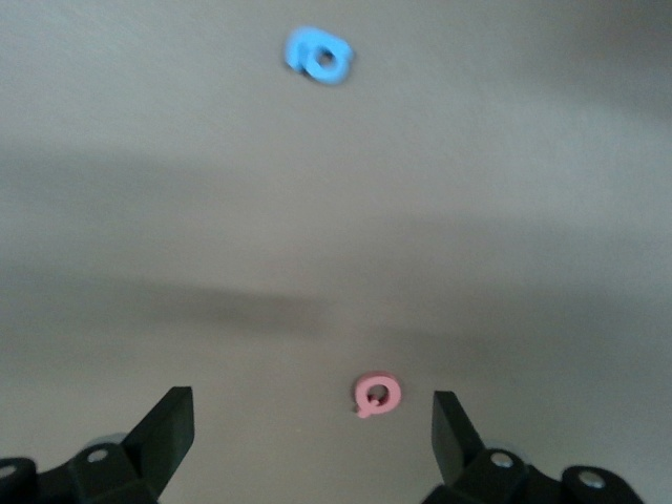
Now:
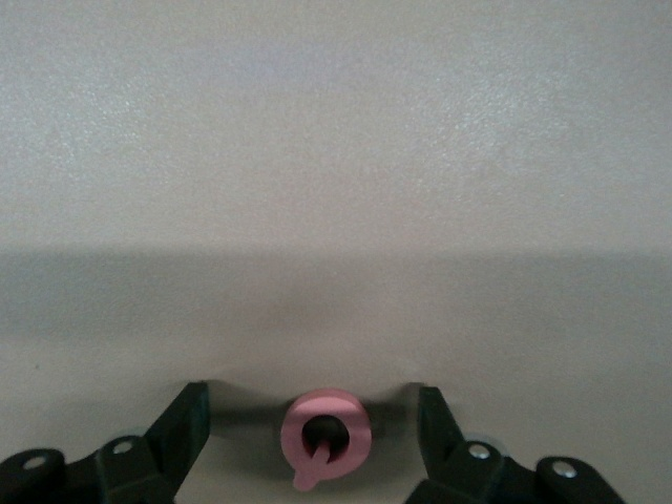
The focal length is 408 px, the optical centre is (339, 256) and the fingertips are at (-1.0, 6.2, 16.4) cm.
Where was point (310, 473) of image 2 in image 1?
[368, 409]
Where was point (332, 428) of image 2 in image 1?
[380, 390]
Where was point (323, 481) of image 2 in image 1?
[374, 414]
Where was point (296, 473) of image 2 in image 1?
[362, 409]
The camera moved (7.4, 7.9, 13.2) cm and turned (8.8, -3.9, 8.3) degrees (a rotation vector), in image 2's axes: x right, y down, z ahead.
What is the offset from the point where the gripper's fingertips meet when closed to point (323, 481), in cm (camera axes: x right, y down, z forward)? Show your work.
In image 1: (374, 414)
Lens distortion: small
Without the rotation = (374, 414) rotated by (-8.8, 3.9, -8.3) degrees = (435, 484)
Disparity in x = 435 - 323 = 112 px
Pixels from centre = 435 - 339 = 96 px
Depth = (focal length * move right - pixels from centre * move ahead) / disparity = (408 * 7.4 - 96 * 13.2) / 112 = (3019.2 - 1267.2) / 112 = 1752 / 112 = 15.6 cm
Right of the camera = (x - centre x) * depth / focal length = (323 - 339) * 15.6 / 408 = -0.6 cm
Down from the camera = (y - centre y) * depth / focal length = (481 - 256) * 15.6 / 408 = 8.6 cm
From the fingertips = (right, down, depth) - fingertips = (-0.6, 8.6, 15.6) - (-1.0, 6.2, 16.4) = (0.4, 2.4, -0.8) cm
Is that point where the fingertips would close? no
